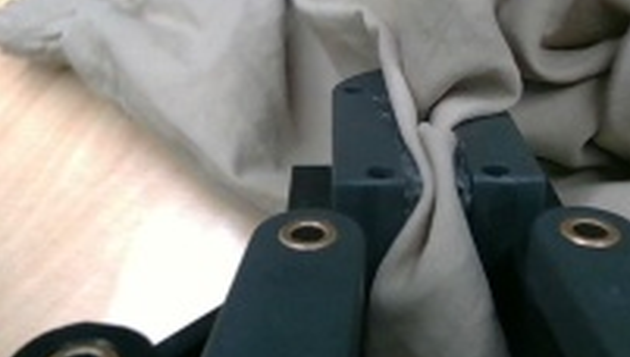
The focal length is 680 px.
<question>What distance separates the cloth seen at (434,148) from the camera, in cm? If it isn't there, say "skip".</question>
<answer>Roughly 9.6 cm</answer>
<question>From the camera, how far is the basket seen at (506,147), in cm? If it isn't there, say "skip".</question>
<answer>skip</answer>
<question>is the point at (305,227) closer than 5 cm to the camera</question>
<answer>No</answer>
